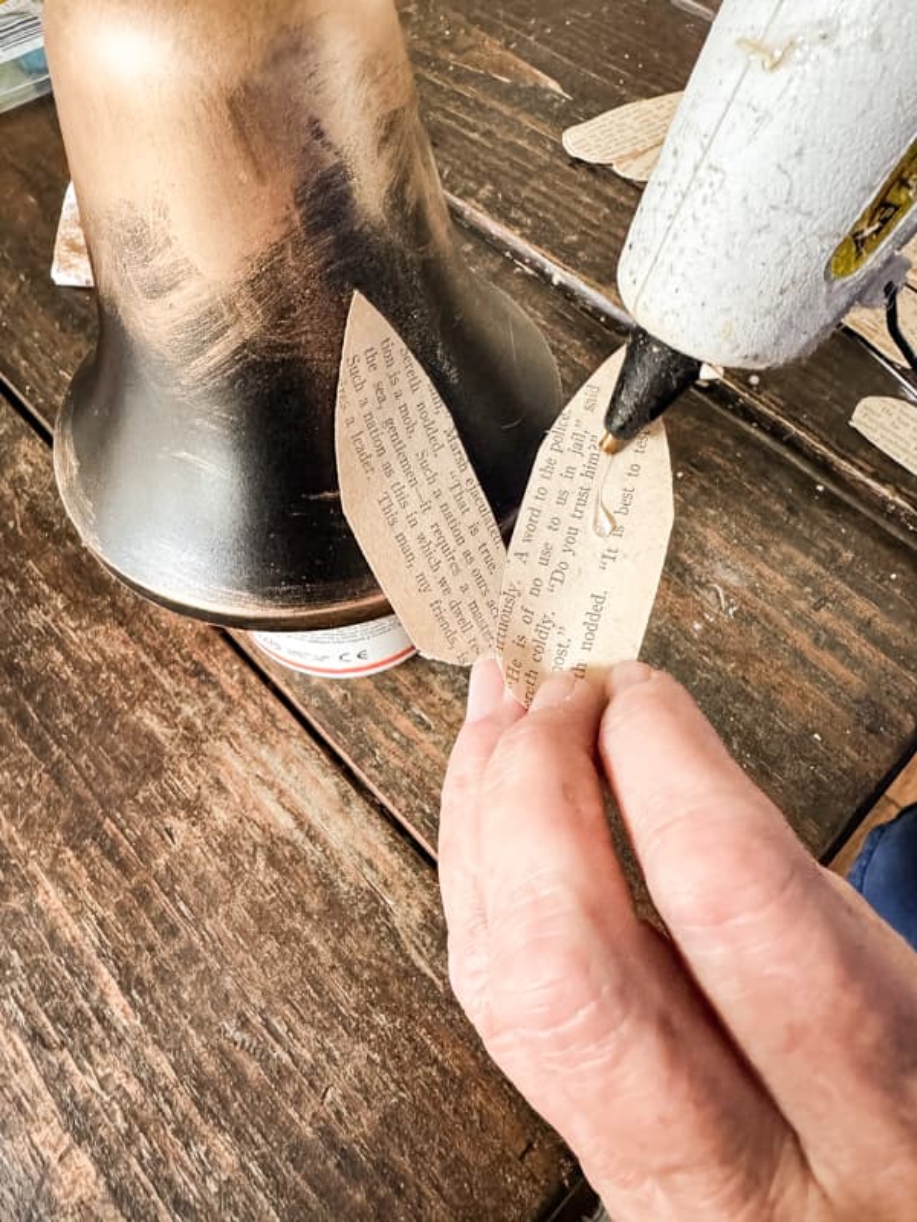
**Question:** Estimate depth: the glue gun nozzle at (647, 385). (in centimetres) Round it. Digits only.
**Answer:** 21

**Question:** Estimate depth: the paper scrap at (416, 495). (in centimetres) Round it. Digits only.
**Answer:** 22

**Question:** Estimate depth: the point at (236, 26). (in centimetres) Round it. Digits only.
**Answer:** 19

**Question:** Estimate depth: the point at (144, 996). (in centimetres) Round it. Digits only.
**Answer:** 26

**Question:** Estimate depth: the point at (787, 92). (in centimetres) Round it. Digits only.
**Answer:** 18

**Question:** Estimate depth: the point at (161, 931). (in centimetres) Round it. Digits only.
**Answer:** 27

